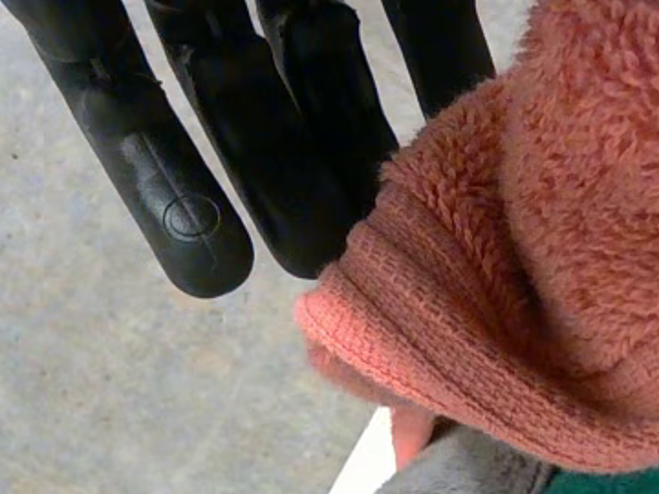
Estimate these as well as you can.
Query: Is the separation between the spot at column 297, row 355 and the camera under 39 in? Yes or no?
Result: Yes
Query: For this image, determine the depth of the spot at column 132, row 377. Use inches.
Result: 25 in
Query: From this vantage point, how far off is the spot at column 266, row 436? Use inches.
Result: 25 in
